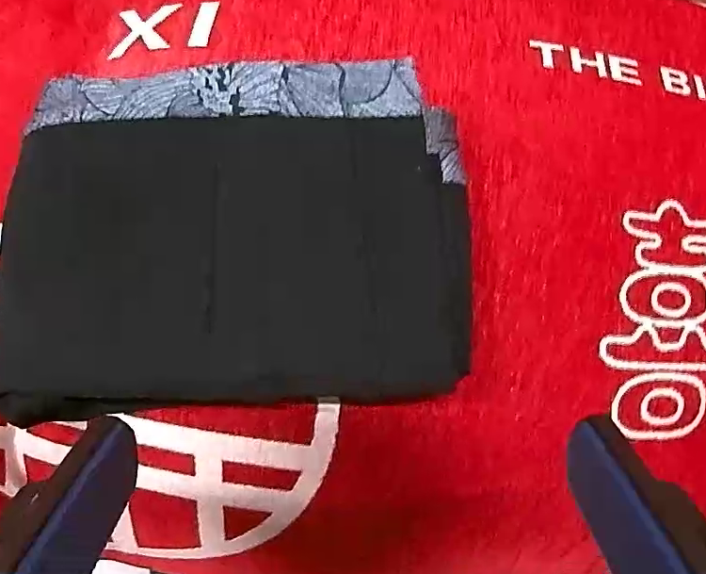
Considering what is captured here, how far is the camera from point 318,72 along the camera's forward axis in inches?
11.97

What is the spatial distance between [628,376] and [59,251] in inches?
13.79

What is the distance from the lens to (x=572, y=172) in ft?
1.217

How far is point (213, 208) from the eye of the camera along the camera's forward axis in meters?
0.294

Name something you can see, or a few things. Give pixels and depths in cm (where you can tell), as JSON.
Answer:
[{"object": "red sofa cover", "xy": [553, 452]}, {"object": "large white round emblem", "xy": [196, 500], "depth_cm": 33.7}, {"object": "blue-grey patterned waistband", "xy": [229, 91], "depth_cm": 30.5}]

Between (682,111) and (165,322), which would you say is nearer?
(165,322)

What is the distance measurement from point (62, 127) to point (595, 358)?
35.3 cm

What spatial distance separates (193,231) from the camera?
29.1cm

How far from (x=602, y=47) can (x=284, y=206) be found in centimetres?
29.7

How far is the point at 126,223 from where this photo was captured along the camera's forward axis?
0.956ft

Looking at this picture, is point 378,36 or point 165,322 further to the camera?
point 378,36

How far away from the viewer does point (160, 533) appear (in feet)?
1.135

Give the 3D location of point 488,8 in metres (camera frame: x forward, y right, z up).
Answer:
(0.409, 0.107, 0.218)

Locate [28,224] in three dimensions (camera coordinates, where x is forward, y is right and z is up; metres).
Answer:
(0.292, -0.184, 0.034)

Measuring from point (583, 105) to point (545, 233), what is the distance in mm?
111

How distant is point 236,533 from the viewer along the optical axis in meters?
0.341

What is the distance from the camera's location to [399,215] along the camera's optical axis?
0.297m
